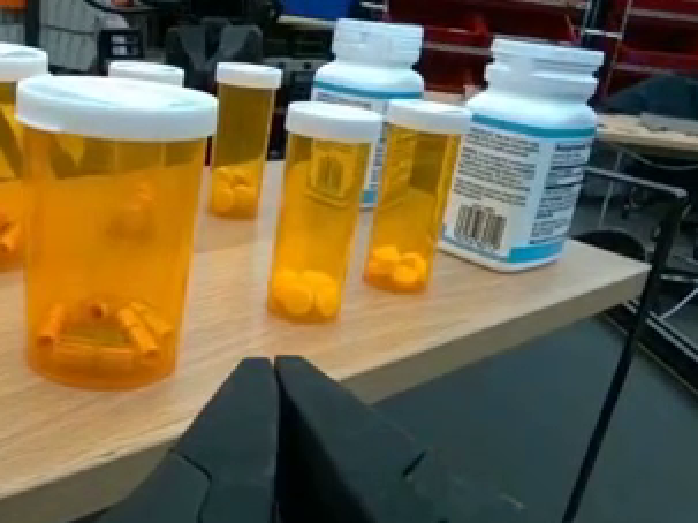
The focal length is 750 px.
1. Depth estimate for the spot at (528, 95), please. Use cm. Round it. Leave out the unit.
29
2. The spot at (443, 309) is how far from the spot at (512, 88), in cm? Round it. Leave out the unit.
9
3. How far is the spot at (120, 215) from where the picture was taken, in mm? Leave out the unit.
151
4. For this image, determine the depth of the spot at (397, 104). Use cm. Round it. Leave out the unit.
25
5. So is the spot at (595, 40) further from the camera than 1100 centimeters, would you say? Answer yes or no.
No
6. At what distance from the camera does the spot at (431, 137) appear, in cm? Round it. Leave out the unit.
25
